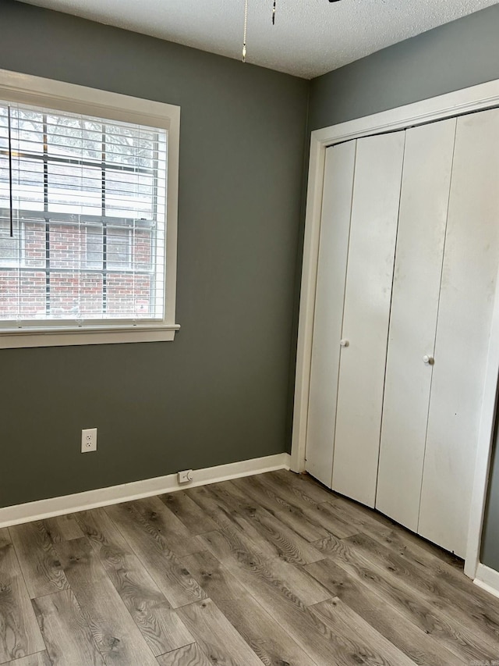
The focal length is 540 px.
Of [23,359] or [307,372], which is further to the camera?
[307,372]

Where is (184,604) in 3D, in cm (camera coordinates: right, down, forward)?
(-25, 106, 209)

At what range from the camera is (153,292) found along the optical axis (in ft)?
9.52

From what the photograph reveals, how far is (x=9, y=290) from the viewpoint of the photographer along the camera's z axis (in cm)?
251

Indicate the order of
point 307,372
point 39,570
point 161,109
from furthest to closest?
1. point 307,372
2. point 161,109
3. point 39,570

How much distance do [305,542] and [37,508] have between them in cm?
134

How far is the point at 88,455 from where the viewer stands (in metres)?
2.81

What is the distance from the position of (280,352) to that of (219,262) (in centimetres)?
72

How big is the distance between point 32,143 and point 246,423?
193 cm

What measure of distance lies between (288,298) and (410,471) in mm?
1261

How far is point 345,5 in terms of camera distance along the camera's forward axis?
226 centimetres

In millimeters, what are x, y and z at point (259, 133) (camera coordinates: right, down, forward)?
(56, -1140, 3080)

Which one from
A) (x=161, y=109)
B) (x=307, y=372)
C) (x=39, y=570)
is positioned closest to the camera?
(x=39, y=570)

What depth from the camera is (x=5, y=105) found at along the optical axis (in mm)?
2396

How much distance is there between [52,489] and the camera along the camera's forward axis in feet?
8.93

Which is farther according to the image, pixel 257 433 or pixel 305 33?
pixel 257 433

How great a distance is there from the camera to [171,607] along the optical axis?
207 centimetres

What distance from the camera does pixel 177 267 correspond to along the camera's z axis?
2918 mm

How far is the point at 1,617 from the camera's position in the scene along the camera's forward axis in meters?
1.97

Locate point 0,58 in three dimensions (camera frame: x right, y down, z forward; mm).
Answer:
(-1095, -1203, 2361)

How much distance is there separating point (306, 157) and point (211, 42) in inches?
33.7

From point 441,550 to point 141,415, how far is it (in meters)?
1.66
